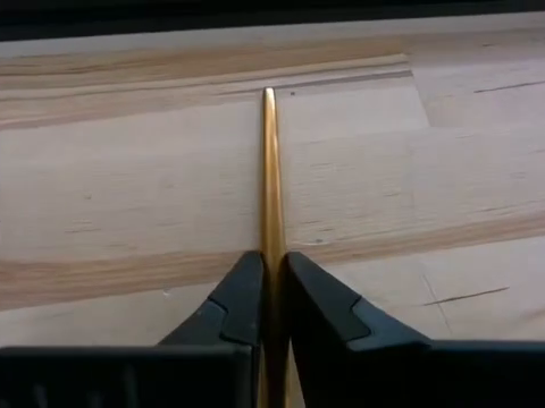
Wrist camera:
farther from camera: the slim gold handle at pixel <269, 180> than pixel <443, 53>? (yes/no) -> no
